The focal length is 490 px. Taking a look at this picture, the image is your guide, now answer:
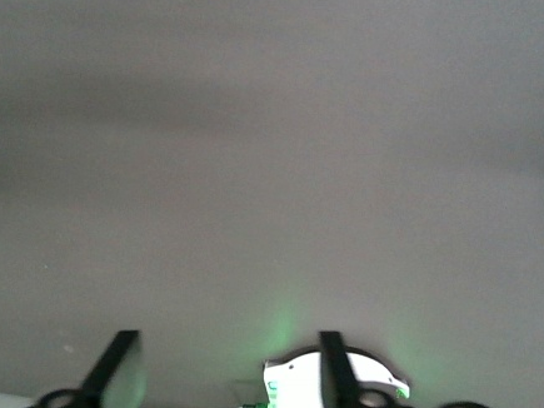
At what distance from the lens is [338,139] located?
15.76 inches

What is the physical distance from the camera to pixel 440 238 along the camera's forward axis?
466mm

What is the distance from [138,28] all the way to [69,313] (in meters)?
0.404

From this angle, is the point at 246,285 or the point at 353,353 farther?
the point at 353,353

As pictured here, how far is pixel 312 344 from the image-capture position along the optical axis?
607 millimetres

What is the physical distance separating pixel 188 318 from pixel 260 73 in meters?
0.340

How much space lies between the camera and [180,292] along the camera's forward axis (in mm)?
556

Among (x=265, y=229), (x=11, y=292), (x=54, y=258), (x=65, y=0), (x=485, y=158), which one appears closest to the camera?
(x=65, y=0)

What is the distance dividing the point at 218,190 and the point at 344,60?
0.548ft

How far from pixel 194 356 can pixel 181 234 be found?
23.1 cm

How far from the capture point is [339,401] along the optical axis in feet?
0.394

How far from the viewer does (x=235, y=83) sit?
372 millimetres

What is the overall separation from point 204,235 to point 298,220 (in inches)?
3.84

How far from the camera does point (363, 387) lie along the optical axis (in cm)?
12.5

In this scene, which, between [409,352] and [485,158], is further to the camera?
[409,352]

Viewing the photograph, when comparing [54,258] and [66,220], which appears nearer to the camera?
[66,220]

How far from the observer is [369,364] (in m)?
0.590

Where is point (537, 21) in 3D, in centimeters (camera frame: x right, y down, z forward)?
(17.7, -12.2, 32.6)

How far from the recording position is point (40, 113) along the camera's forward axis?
40.5 cm

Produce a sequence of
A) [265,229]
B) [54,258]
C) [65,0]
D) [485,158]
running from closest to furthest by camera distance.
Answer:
[65,0], [485,158], [265,229], [54,258]

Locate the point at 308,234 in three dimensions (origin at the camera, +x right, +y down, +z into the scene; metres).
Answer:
(0.035, 0.030, 0.478)

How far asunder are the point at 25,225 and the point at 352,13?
0.392 metres

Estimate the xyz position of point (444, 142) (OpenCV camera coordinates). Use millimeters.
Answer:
(139, -50, 395)
